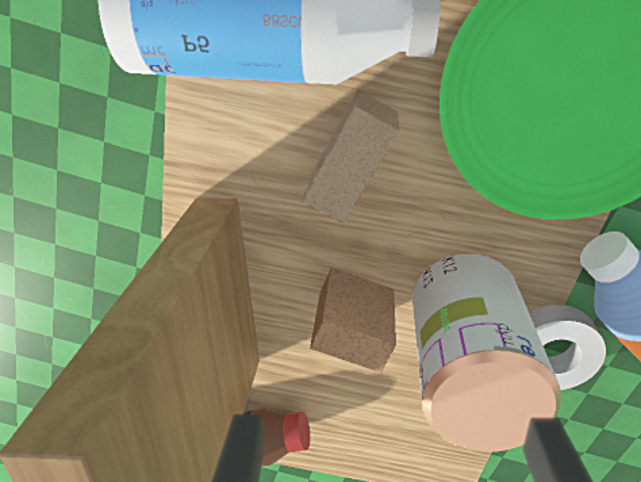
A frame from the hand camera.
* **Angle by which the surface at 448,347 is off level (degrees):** 90
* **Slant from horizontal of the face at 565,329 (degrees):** 0
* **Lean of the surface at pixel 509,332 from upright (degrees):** 0
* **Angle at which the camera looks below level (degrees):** 61
